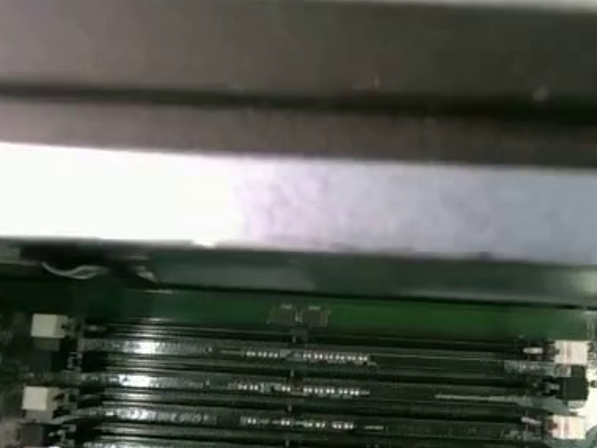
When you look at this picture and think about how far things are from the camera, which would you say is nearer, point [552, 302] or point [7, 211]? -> Point [7, 211].
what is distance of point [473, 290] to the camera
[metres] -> Approx. 0.176 m.
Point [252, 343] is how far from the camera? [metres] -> Approx. 0.191 m.
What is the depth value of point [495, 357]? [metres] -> Approx. 0.180 m.
